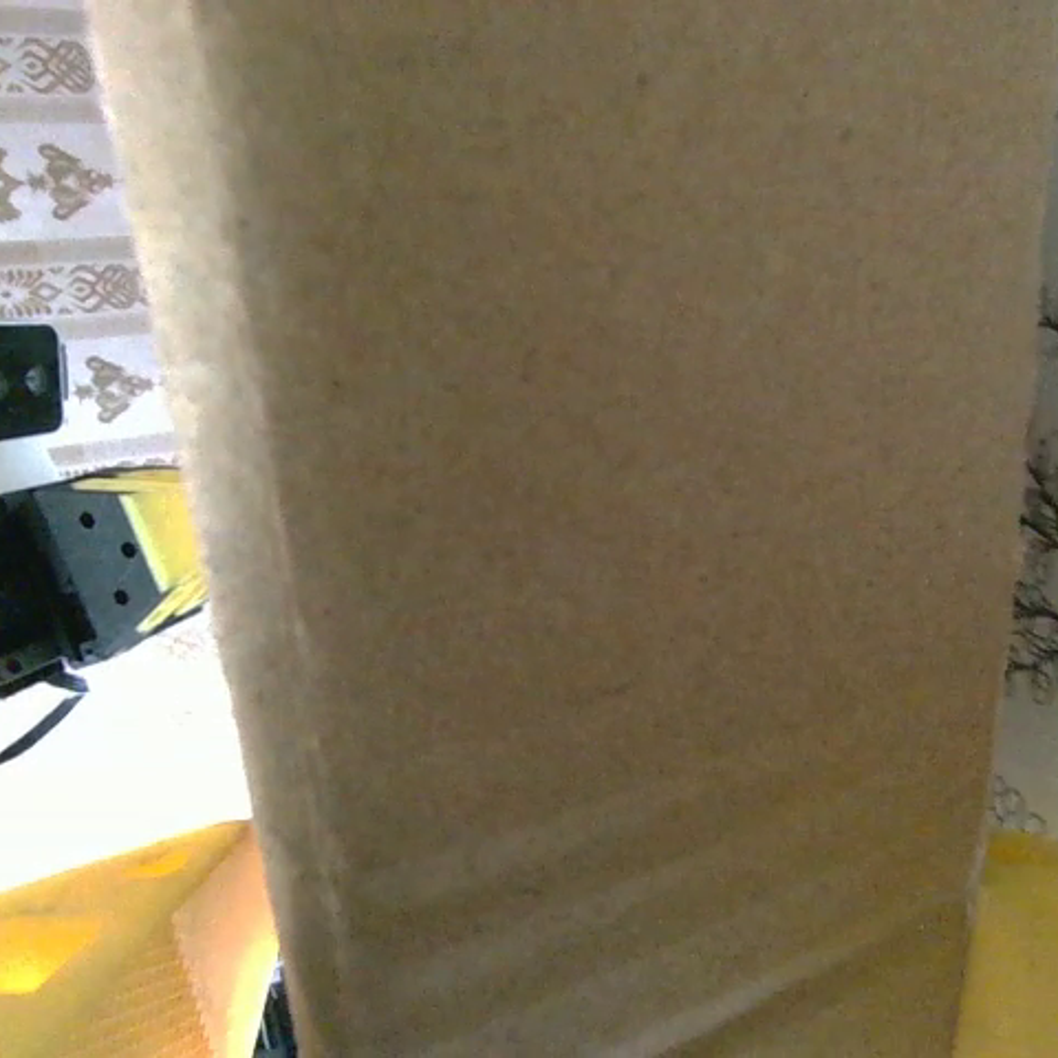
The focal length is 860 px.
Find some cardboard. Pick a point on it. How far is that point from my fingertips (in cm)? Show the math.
Where the fingertips would meet: at (579, 856), depth ≈ 9.3 cm
Cardboard: at (594, 331), depth ≈ 5.1 cm
Ahead = object depth − fingertip depth = 5.1 − 9.3 = -4.2 cm
Right of the fingertips ≈ 0.0 cm
Down from the fingertips ≈ -4.7 cm
Total distance = √(ahead² + right² + down²) = √((-4.2)² + 0.0² + (-4.7)²) = 6.3 cm
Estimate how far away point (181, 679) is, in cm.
69.9
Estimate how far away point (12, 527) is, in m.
0.296
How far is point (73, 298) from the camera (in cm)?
59.8
